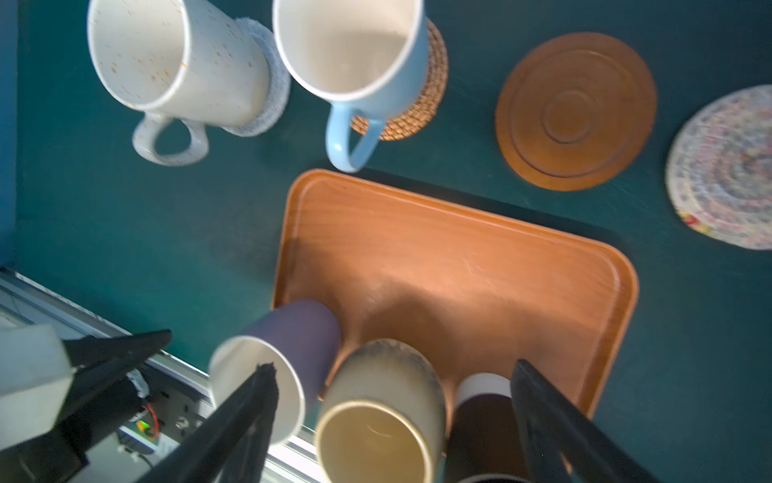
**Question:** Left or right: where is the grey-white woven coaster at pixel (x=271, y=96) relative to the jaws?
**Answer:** left

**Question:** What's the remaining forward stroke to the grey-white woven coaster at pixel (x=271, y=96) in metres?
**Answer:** 0.232

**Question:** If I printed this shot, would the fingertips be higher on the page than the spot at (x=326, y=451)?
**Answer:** yes

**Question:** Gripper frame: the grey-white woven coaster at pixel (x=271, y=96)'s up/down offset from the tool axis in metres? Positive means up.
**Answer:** 0.071

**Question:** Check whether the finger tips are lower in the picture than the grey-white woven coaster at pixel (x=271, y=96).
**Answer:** yes

